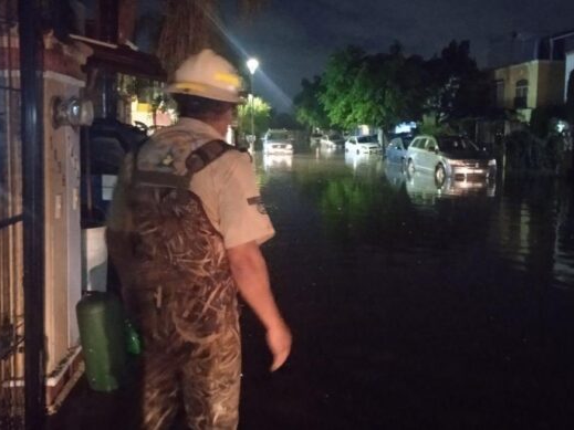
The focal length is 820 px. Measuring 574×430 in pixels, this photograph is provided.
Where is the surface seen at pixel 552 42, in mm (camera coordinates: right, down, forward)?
(15815, -10279, 48467)

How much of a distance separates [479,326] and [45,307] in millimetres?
4077

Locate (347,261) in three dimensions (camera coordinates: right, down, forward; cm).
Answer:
(80, 61, 1075)

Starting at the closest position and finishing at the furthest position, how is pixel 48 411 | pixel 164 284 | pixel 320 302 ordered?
1. pixel 164 284
2. pixel 48 411
3. pixel 320 302

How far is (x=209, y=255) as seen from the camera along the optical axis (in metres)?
3.18

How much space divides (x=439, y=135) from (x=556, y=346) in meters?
22.4

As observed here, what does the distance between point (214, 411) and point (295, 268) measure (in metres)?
7.01

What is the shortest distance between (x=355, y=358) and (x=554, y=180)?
895 inches

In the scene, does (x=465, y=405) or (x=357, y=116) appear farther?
(x=357, y=116)

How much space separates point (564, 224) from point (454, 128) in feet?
112

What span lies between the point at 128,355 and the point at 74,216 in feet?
4.57

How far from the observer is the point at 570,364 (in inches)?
246

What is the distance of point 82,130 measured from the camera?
7.36m

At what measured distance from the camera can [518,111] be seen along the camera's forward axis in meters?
49.4

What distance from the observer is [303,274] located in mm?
9897

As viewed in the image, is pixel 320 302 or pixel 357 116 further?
pixel 357 116

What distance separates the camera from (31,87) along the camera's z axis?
156 inches

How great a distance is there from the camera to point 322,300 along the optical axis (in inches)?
333

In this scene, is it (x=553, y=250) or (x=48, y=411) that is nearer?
(x=48, y=411)

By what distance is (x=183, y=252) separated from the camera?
317cm

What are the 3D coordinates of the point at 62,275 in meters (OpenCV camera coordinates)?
(-1.41, 0.38, 5.14)

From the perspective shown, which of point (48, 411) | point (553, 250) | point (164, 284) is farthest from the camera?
point (553, 250)

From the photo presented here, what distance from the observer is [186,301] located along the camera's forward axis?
3.21 metres
